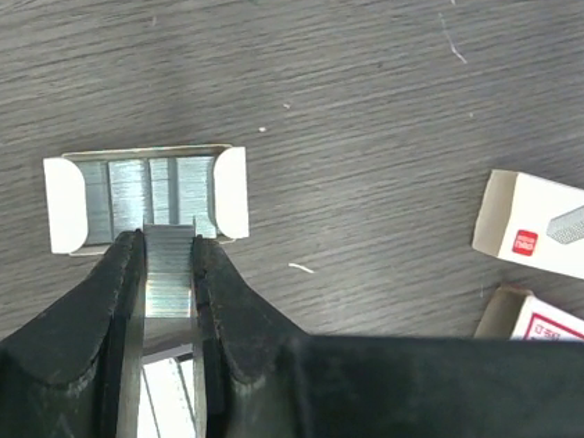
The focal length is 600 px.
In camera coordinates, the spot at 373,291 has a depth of 23 centimetres.
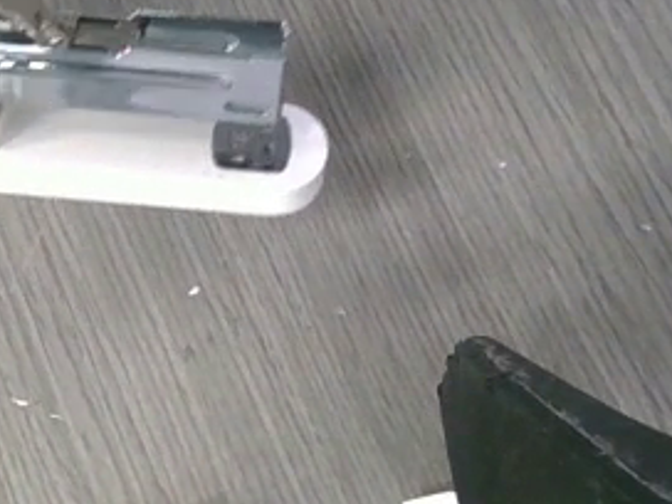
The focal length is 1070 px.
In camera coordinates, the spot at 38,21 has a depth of 18 centimetres.
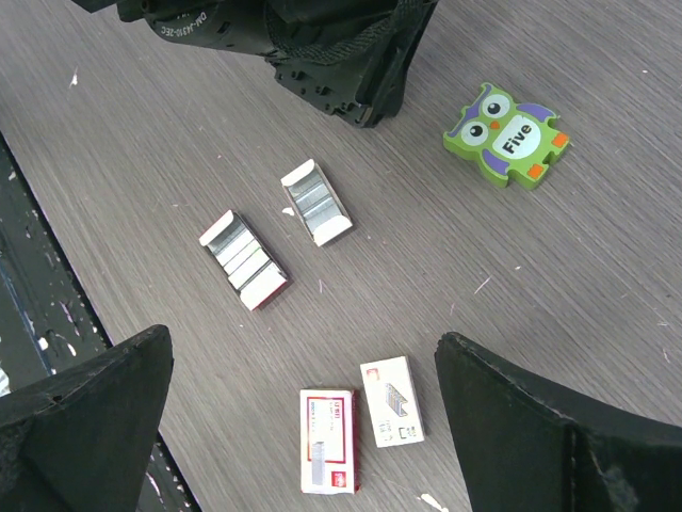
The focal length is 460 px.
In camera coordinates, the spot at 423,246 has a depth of 33 centimetres.
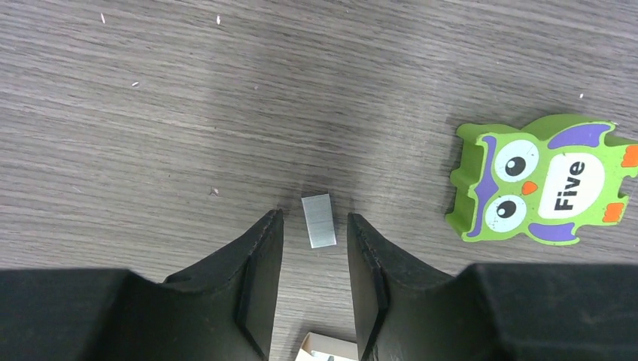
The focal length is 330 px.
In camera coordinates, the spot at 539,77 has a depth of 13 centimetres.
